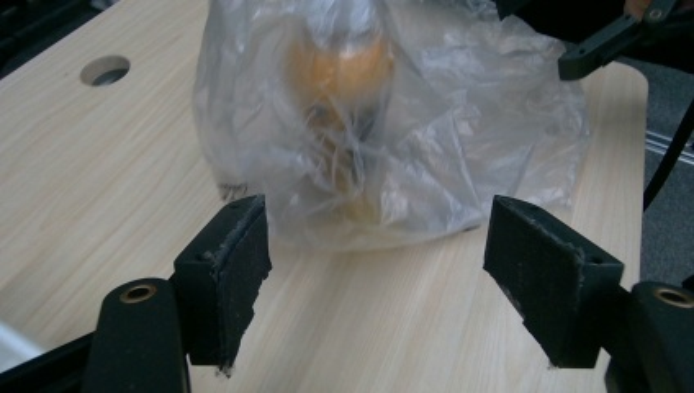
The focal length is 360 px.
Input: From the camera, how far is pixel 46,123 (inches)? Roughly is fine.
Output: 13 inches
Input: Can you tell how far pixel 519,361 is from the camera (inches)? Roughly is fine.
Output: 9 inches
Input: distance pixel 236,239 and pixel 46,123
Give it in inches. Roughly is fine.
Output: 15 inches
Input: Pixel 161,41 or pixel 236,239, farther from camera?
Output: pixel 161,41
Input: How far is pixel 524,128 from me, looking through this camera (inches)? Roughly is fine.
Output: 12 inches
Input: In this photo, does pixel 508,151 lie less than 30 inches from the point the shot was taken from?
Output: yep
